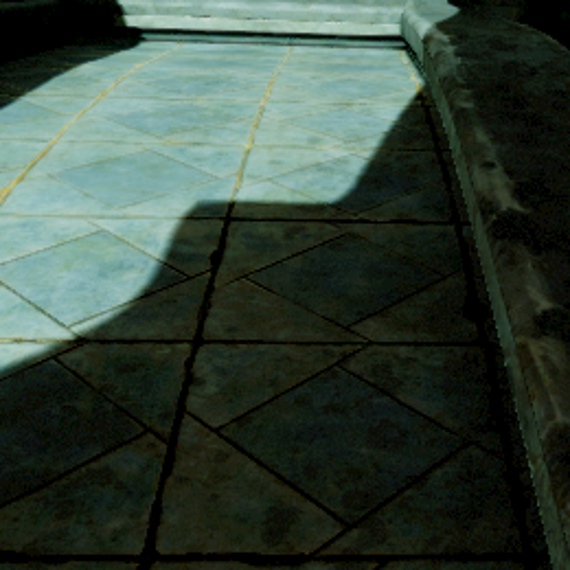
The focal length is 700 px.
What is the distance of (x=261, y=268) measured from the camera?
2588 millimetres

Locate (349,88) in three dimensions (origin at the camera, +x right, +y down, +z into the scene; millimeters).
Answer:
(430, -1168, 4542)

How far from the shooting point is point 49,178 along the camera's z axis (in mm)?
3259

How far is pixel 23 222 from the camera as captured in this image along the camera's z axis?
2.92 m

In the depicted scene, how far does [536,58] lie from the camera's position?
368 centimetres

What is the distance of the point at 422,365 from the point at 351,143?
173 centimetres

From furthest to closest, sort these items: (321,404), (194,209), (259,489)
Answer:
(194,209) > (321,404) > (259,489)

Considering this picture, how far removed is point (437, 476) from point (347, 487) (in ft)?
0.79

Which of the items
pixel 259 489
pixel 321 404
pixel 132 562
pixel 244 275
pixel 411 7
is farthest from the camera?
pixel 411 7

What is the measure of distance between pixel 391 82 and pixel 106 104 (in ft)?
5.79

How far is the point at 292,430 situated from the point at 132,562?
542mm

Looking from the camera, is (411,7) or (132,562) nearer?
(132,562)

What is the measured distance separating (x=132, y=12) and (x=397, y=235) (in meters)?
4.34

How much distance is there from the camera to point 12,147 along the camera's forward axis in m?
3.57

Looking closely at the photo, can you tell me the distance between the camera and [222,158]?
342 centimetres

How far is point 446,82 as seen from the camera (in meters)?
3.36

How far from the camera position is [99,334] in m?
2.31

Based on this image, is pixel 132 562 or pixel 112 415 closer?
pixel 132 562

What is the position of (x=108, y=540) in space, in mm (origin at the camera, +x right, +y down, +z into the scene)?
(-417, 618, 1675)

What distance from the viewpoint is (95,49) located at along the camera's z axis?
605cm

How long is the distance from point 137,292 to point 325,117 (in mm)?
1880

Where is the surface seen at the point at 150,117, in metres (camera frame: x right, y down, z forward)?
(-0.67, -0.83, 3.96)
